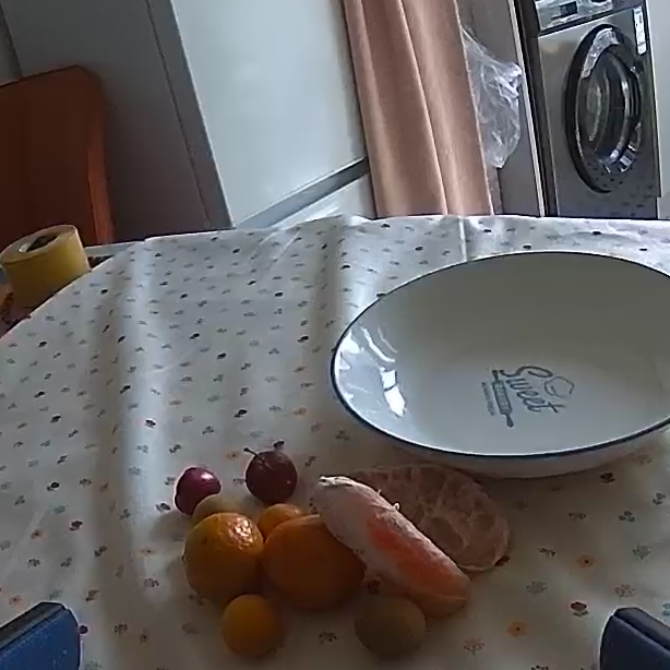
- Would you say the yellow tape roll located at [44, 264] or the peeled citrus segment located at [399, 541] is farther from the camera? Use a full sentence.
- As for the yellow tape roll located at [44, 264] and the peeled citrus segment located at [399, 541], the farther away is the yellow tape roll.
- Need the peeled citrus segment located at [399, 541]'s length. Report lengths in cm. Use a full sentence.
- The longest measurement of the peeled citrus segment located at [399, 541] is around 7.5 cm.
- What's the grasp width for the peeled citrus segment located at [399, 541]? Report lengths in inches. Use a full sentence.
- The peeled citrus segment located at [399, 541] measures 1.0 in across.
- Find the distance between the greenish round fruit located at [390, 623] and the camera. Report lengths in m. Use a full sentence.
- The distance from the camera to the greenish round fruit located at [390, 623] is 0.302 m.
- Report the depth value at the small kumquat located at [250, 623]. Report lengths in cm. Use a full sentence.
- Seen from the camera, the small kumquat located at [250, 623] lies at a depth of 31.7 cm.
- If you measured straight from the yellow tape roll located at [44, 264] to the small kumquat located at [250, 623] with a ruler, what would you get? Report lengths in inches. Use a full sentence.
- As the crow flies, the yellow tape roll located at [44, 264] to the small kumquat located at [250, 623] is 19.6 in.
